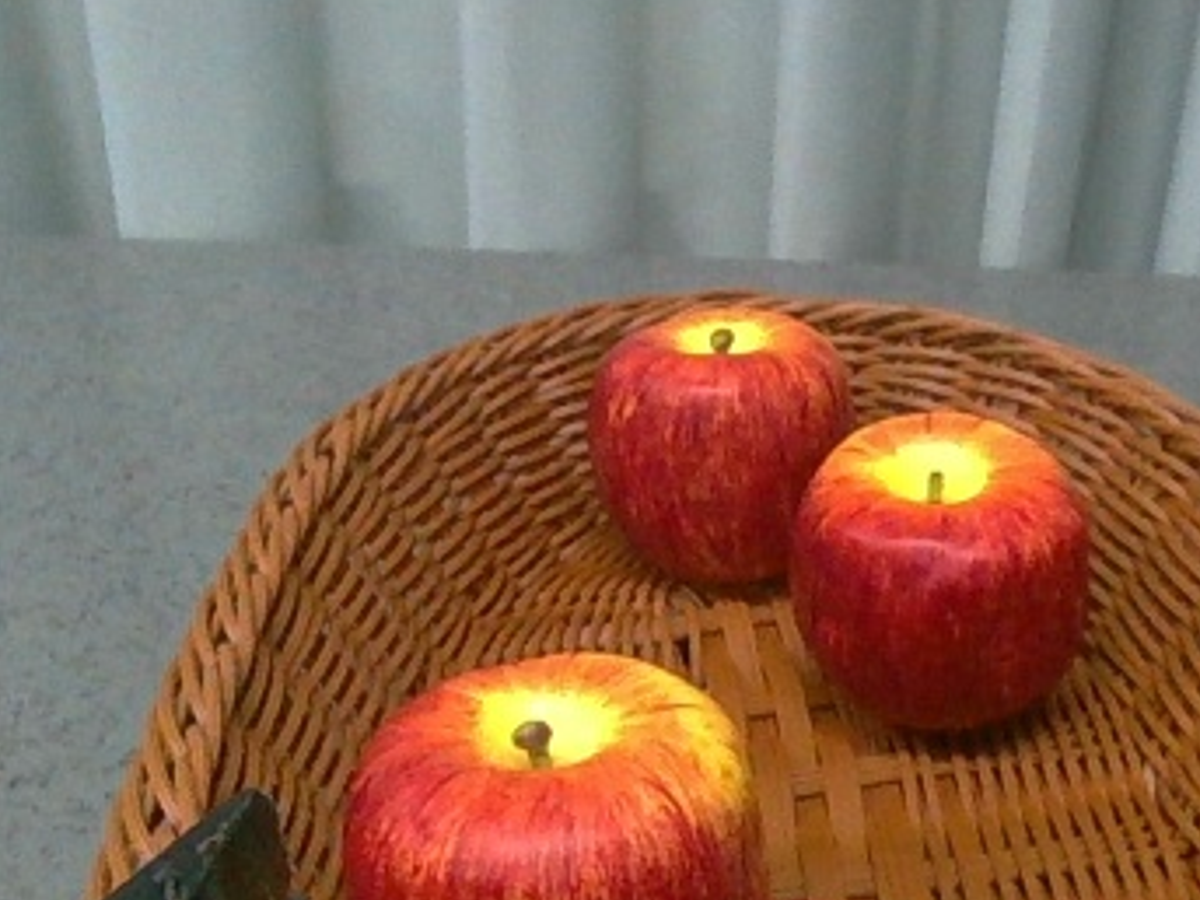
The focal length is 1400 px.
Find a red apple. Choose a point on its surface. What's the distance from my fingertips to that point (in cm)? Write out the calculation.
Where the fingertips would meet: pixel (840, 805), depth ≈ 10.2 cm
Red apple: pixel (715, 404), depth ≈ 34.5 cm
Ahead = object depth - fingertip depth = 34.5 - 10.2 = 24.3 cm
Right of the fingertips ≈ -1.0 cm
Down from the fingertips ≈ -4.8 cm
Distance = sqrt(ahead^2 + right^2 + down^2) = sqrt(24.3^2 + (-1.0)^2 + (-4.8)^2) = 24.8 cm
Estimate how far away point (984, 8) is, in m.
0.63
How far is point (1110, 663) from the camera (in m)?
0.34
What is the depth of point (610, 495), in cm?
36.8
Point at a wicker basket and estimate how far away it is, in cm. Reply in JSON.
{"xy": [1198, 859], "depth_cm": 29.3}
